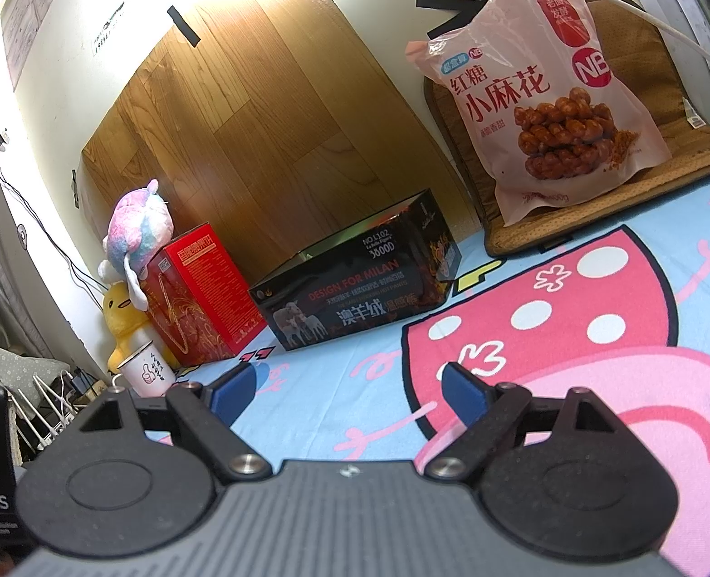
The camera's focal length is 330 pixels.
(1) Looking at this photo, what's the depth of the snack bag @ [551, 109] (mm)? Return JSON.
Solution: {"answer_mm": 248}
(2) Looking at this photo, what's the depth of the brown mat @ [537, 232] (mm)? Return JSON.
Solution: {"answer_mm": 270}
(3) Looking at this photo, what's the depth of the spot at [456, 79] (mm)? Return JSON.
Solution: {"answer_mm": 299}
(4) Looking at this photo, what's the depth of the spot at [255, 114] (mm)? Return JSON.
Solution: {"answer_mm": 425}
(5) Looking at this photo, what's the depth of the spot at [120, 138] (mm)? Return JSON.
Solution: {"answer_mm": 512}
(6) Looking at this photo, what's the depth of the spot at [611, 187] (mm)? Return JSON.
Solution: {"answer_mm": 250}
